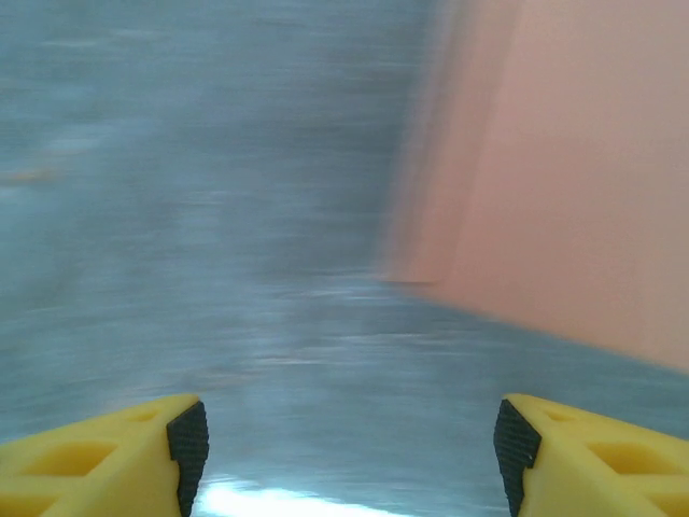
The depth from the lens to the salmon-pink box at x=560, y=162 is 4.8 inches.
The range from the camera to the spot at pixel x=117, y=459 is 2.5 inches.
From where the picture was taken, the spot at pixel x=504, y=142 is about 4.9 inches away.
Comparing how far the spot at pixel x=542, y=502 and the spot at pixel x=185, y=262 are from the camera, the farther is the spot at pixel x=185, y=262.
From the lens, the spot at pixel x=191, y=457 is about 3.4 inches away.
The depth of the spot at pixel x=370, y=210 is 5.3 inches.
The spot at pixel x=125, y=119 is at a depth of 6.2 inches.
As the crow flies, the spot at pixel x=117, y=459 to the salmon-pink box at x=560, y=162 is 5.0 inches.
